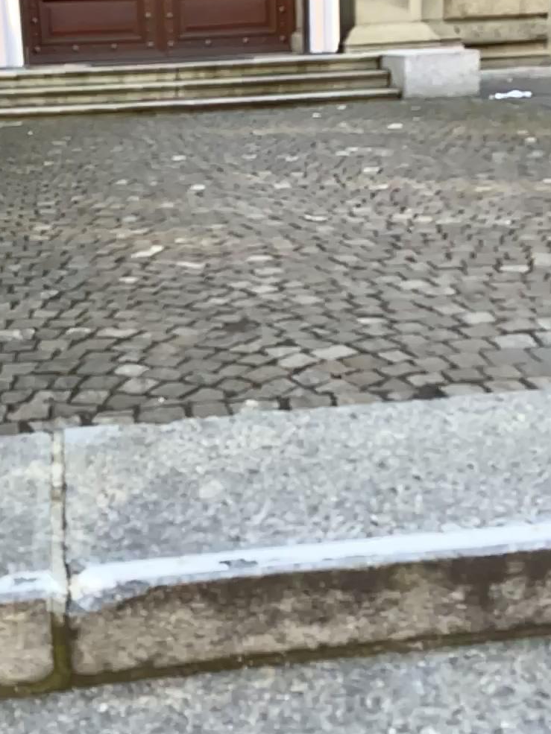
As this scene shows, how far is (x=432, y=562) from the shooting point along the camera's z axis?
1.82 m

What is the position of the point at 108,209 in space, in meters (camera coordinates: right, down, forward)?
(-0.69, -0.65, 4.80)

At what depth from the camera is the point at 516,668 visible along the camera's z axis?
5.74 ft

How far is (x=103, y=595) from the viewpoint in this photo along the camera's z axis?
5.74ft

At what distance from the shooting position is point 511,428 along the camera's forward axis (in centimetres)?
231

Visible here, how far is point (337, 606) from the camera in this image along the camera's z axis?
70.9 inches

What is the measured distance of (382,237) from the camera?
411cm

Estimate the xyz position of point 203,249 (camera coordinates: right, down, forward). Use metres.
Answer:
(-0.25, -0.41, 4.07)

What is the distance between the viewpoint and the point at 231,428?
2.36 m

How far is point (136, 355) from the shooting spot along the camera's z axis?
2.88m

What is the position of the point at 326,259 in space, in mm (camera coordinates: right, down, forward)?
(167, -351, 3835)

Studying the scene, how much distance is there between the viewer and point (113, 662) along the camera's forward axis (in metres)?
1.74
